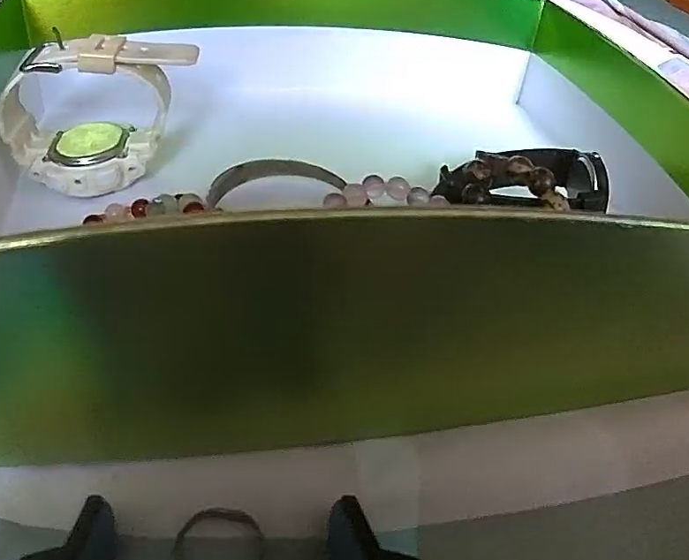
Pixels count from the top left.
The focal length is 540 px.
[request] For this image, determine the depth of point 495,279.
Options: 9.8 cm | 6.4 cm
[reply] 9.8 cm
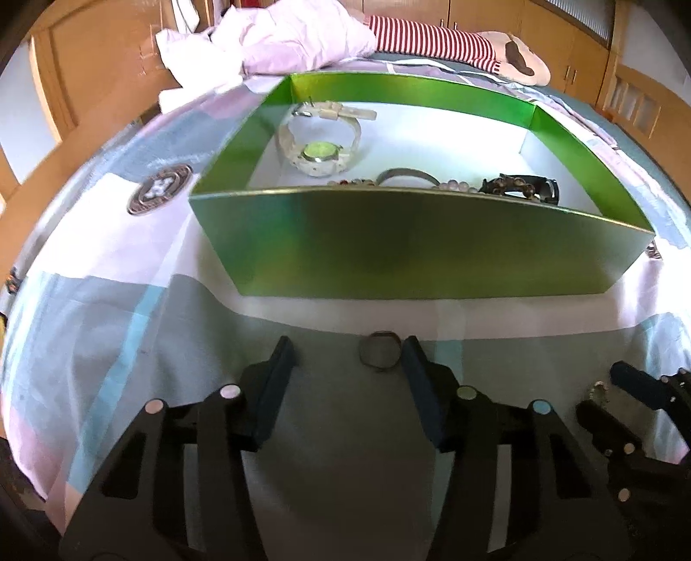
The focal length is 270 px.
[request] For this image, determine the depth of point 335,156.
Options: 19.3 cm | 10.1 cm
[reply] 19.3 cm
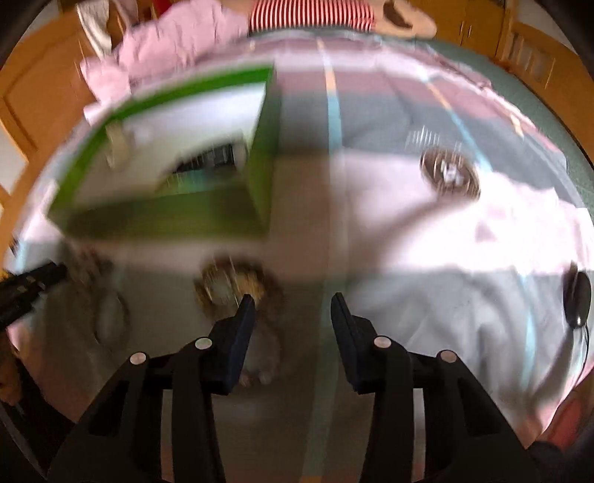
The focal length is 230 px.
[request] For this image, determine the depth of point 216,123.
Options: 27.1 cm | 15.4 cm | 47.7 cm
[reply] 27.1 cm
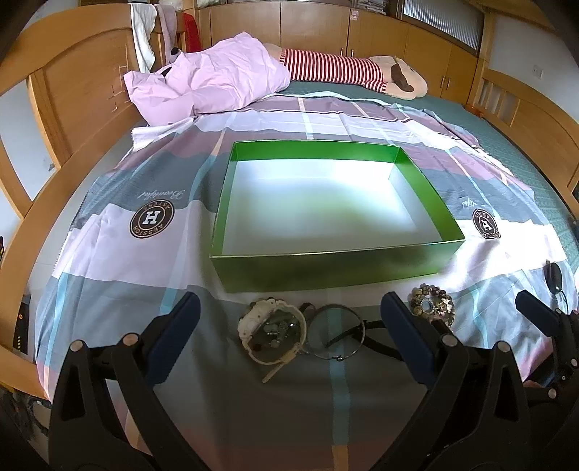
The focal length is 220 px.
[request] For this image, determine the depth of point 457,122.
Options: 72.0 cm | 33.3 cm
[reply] 72.0 cm
